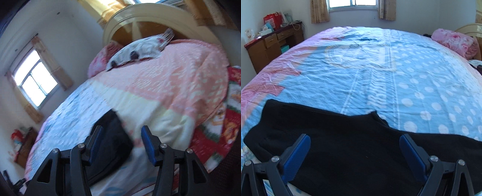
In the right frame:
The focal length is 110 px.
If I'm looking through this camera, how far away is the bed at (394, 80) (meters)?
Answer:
0.330m
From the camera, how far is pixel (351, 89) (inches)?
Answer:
11.6in
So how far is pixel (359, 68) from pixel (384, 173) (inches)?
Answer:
13.0in
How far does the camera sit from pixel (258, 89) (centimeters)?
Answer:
27.4cm
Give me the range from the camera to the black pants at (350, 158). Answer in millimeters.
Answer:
153mm
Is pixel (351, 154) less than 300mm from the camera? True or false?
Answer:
true
